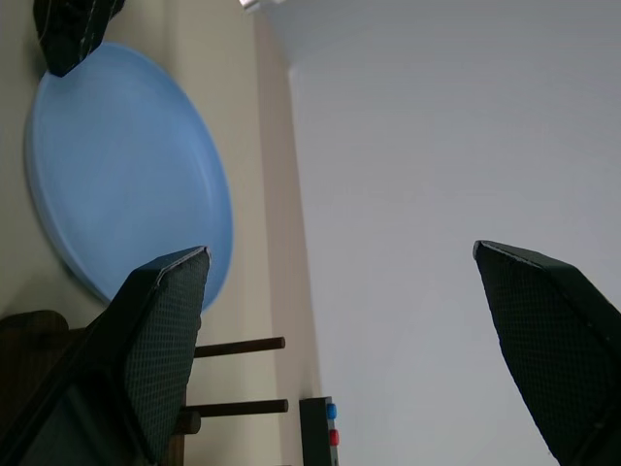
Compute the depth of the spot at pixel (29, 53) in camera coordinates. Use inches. 7.7 inches
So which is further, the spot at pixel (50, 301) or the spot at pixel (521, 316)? The spot at pixel (50, 301)
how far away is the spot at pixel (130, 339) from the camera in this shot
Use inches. 2.4 inches
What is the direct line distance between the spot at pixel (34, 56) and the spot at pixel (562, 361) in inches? 10.1 inches
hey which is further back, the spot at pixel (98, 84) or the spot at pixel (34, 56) The spot at pixel (98, 84)
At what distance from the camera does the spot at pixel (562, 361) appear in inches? 2.7 inches
